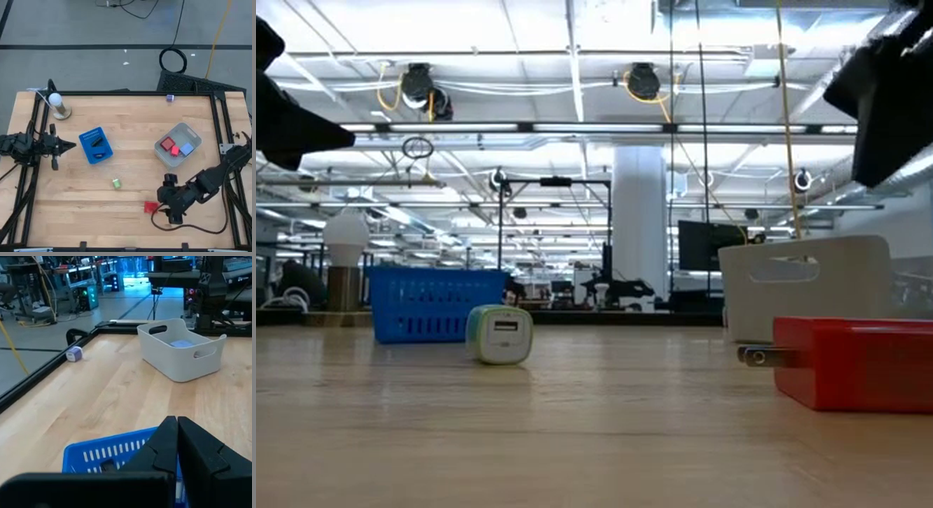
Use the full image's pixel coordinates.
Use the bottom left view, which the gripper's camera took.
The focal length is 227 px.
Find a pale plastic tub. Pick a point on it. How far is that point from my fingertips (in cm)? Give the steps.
Where the fingertips would meet: at (175, 423), depth ≈ 11.0 cm
Pale plastic tub: at (182, 348), depth ≈ 43.8 cm
Forward = object depth - fingertip depth = 43.8 - 11.0 = 32.8 cm
Right of the fingertips ≈ 4.4 cm
Down from the fingertips ≈ -8.7 cm
Total distance = √(forward² + right² + down²) = √(32.8² + 4.4² + (-8.7)²) = 34.2 cm
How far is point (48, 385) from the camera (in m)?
0.496
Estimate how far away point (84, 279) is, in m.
4.909
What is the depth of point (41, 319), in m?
4.083
